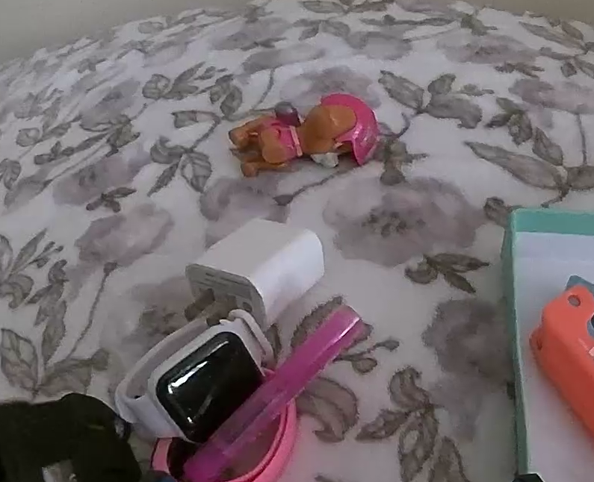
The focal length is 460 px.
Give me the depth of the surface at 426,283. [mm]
196 millimeters
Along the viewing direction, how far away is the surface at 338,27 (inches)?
14.9 inches
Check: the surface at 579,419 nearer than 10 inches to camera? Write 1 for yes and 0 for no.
1
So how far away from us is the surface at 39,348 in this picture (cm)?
22.2 centimeters
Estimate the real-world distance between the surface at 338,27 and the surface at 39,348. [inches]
13.3 inches
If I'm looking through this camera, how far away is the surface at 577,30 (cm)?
33.4 centimeters
